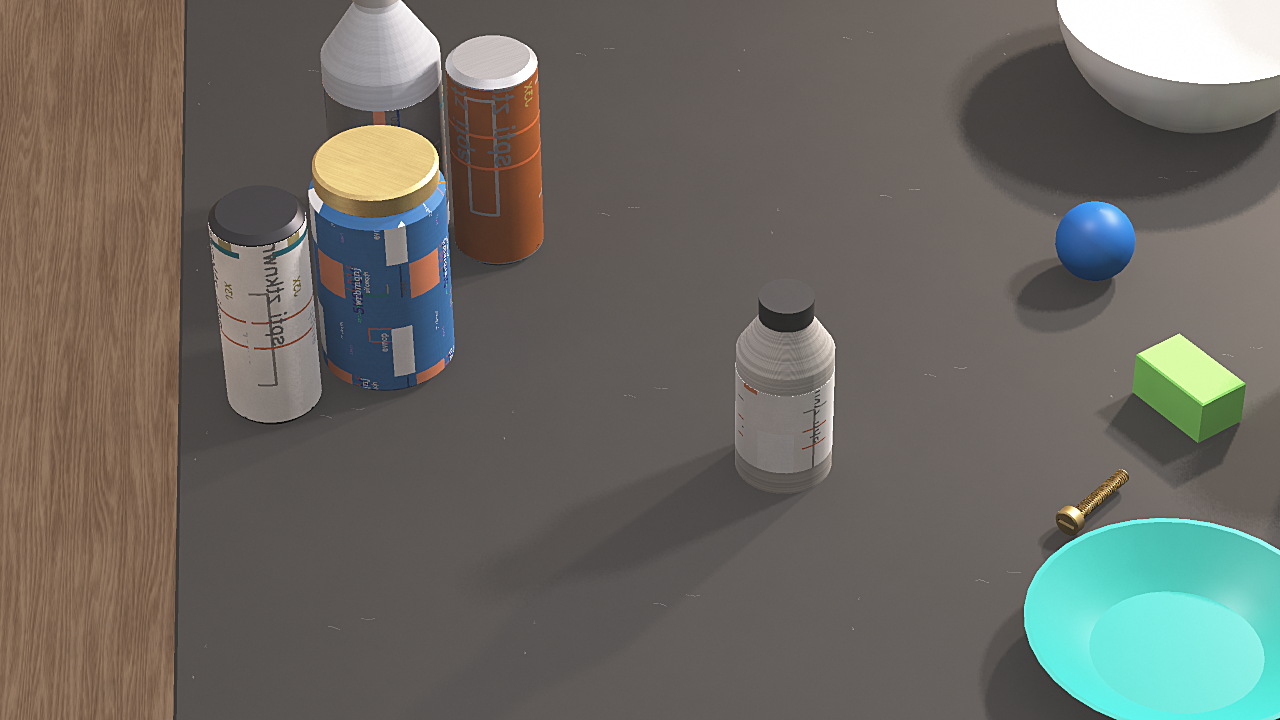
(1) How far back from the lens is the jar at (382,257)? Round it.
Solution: 1.9 meters
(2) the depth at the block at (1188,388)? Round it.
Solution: 1.9 meters
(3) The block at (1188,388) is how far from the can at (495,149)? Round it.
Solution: 0.4 meters
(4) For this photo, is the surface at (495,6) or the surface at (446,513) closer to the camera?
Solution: the surface at (446,513)
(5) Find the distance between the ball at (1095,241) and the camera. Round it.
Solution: 2.0 meters
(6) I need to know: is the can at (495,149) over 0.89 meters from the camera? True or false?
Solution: true
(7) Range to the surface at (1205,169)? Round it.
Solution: 2.1 meters
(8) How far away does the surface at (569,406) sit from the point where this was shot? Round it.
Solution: 1.9 meters
